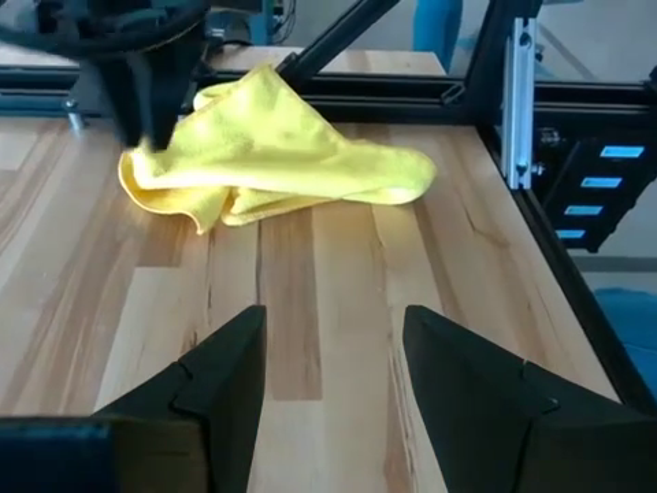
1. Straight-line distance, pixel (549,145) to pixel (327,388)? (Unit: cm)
about 38.8cm
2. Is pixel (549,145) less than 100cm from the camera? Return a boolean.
true
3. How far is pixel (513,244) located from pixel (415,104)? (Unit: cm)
about 18.8cm
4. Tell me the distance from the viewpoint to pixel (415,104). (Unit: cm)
about 46.9cm
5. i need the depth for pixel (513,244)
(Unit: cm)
about 36.7cm
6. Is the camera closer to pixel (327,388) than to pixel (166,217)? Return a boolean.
true
